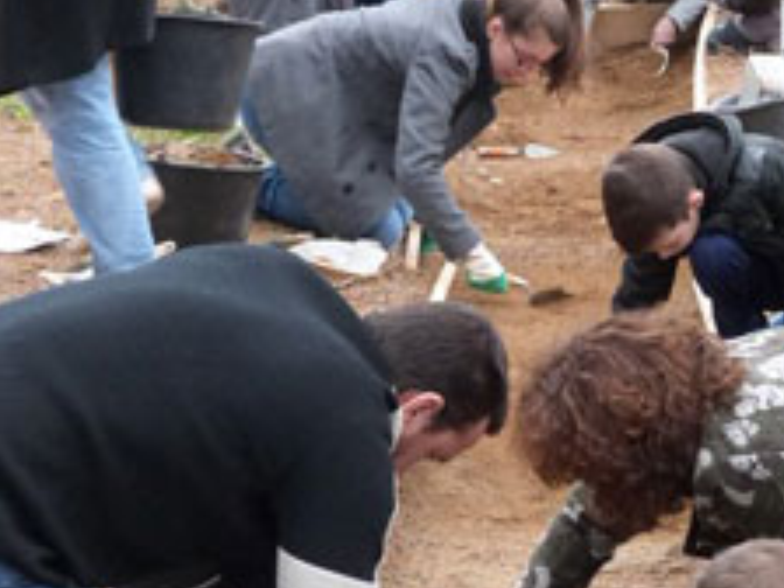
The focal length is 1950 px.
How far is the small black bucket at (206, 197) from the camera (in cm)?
592.2
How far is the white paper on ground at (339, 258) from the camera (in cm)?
618.2
